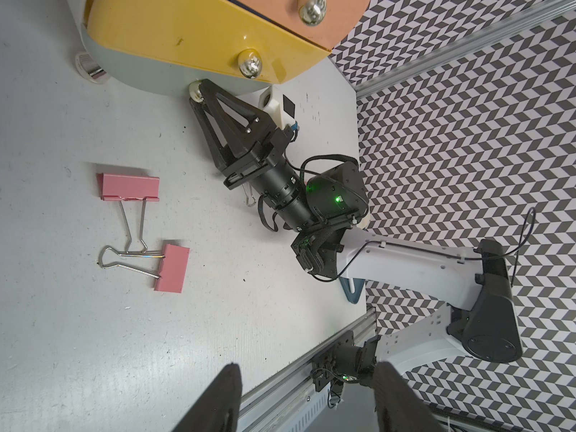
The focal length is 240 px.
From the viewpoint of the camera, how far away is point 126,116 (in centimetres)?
28.0

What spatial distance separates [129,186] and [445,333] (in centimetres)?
47.2

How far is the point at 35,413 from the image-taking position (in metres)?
0.20

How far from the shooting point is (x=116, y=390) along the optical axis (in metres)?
0.24

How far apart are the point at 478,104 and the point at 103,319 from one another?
36.80 inches

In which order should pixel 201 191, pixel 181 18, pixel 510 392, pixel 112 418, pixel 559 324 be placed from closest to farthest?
pixel 181 18
pixel 112 418
pixel 201 191
pixel 559 324
pixel 510 392

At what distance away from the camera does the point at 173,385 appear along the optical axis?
28.6 cm

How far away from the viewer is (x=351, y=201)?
1.042 feet

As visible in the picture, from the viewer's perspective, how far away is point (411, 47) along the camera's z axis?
0.71m

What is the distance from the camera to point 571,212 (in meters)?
0.56

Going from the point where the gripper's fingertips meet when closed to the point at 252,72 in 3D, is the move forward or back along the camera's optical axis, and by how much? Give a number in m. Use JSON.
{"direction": "forward", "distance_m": 0.142}

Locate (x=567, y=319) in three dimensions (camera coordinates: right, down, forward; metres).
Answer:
(0.679, 0.234, 0.551)

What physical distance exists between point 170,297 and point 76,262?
0.330ft

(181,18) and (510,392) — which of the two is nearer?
(181,18)

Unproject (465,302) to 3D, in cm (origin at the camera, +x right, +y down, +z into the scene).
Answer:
(24.2, 11.1, 31.6)

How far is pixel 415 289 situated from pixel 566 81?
0.68 meters

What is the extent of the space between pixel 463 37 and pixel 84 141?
0.90 meters

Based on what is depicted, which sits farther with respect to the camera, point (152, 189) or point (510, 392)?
point (510, 392)

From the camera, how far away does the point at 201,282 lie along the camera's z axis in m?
0.33

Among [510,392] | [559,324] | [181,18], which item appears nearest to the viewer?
[181,18]

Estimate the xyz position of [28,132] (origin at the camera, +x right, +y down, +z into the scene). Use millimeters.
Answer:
(-222, -66, 219)

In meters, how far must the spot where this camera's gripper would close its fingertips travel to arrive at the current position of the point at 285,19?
0.22

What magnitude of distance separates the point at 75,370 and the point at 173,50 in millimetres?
277

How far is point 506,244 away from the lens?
0.63 meters

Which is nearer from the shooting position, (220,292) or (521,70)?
(220,292)

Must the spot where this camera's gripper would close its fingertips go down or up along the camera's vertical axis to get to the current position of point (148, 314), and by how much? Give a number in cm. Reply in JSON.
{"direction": "down", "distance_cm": 5.0}

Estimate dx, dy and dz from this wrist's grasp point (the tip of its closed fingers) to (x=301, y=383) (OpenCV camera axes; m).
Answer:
(0.025, 0.261, 0.378)
